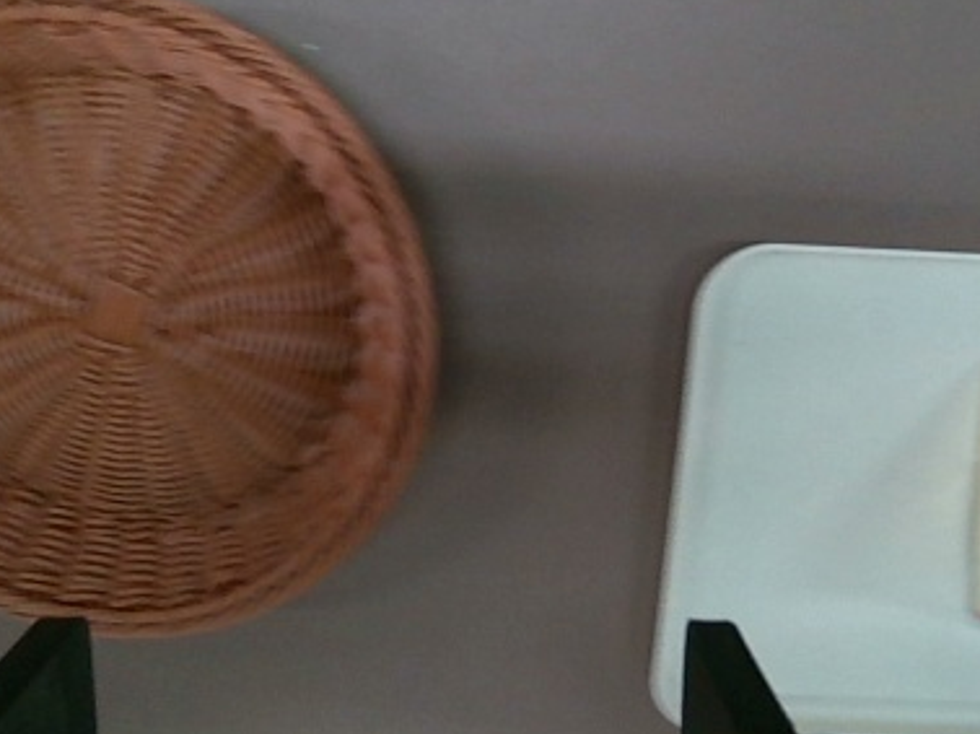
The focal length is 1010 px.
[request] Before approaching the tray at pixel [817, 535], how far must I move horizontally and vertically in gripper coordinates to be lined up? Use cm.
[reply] 18.9 cm to the right, 11.7 cm down
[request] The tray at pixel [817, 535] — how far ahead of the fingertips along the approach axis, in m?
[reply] about 0.326 m
